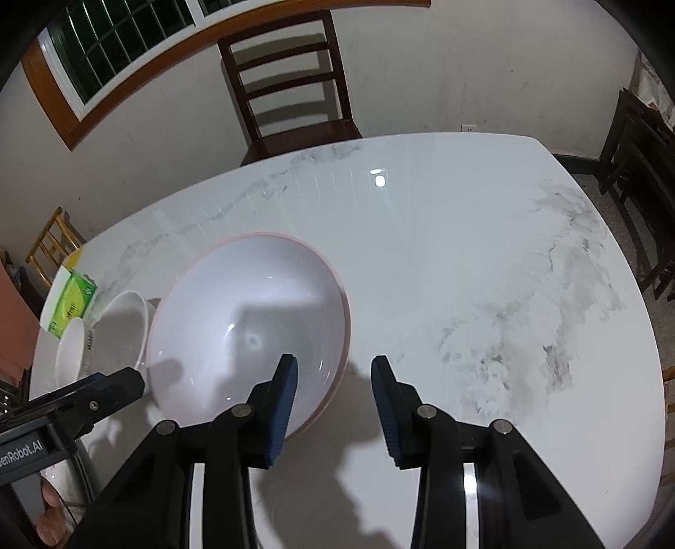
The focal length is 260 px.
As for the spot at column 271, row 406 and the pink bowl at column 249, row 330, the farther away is the pink bowl at column 249, row 330.
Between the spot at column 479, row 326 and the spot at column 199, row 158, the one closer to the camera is the spot at column 479, row 326.
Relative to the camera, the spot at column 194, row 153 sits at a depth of 824 millimetres.
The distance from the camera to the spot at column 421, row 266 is 236 millimetres.
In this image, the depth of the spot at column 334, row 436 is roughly 180 millimetres.
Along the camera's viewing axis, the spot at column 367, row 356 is 206 millimetres out.
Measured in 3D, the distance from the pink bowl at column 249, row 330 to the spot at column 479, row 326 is 200 millimetres.
